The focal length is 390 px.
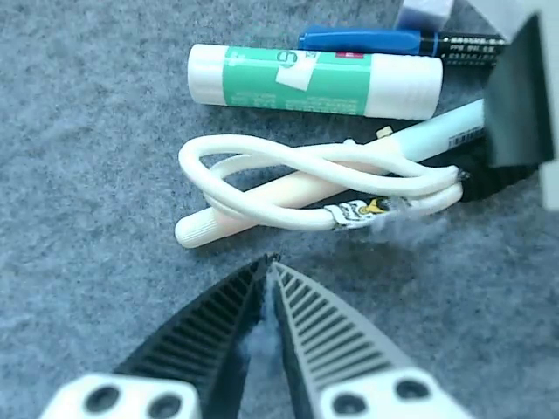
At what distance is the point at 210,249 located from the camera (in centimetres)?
13.4

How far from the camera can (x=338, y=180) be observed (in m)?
0.12

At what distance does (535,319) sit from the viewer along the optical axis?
0.13 m

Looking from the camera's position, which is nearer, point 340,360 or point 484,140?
point 340,360

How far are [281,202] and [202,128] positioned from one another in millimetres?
40

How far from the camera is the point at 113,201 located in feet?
0.45

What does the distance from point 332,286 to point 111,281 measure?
74mm

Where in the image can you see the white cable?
[309, 164]

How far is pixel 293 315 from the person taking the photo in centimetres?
9.8

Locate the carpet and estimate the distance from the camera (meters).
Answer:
(88, 219), 0.136 meters

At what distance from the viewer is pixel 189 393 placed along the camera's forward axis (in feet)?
0.24

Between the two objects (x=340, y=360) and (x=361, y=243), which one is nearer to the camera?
(x=340, y=360)

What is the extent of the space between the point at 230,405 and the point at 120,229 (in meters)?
0.07

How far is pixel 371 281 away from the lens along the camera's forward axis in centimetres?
13.1

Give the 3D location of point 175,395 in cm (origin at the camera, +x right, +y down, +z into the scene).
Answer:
(-1.9, 3.3, 7.2)

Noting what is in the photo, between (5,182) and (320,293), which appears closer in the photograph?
(320,293)

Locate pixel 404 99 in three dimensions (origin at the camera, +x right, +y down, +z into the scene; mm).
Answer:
(39, -35, 126)

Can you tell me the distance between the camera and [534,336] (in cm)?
12.8

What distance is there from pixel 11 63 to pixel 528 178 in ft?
0.61
